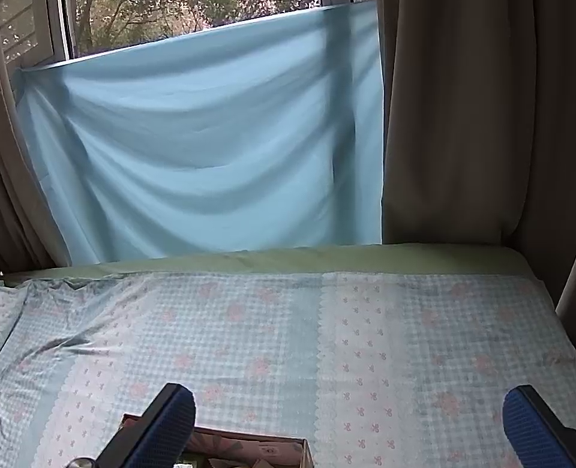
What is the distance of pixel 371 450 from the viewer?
1.670ft

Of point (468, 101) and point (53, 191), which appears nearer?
point (468, 101)

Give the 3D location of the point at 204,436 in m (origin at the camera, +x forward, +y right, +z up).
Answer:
(0.496, -0.140, -0.303)

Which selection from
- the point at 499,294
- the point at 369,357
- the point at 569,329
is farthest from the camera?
the point at 569,329

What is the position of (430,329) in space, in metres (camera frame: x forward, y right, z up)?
(0.692, 0.289, -0.191)

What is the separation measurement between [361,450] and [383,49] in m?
0.812

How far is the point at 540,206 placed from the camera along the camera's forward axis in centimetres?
78.8

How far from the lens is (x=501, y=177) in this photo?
2.513ft

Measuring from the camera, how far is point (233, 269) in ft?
3.142

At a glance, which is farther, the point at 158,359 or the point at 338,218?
the point at 338,218

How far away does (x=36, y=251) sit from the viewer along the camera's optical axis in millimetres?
1158

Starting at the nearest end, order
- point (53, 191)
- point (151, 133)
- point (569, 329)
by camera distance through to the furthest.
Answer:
point (569, 329) → point (151, 133) → point (53, 191)

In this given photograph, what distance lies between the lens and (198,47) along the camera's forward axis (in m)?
0.949

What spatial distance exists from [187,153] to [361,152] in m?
0.537

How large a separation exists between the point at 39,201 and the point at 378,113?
1.143 metres

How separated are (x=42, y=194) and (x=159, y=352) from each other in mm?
793

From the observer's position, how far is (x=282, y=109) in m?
1.022

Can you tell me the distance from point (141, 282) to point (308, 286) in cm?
46.9

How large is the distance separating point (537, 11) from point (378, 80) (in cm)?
47.7

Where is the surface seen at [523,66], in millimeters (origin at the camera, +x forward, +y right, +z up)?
(631, 492, 394)

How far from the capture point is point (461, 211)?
86.1 cm

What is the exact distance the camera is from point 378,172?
42.94 inches

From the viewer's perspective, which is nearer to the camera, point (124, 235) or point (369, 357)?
point (369, 357)
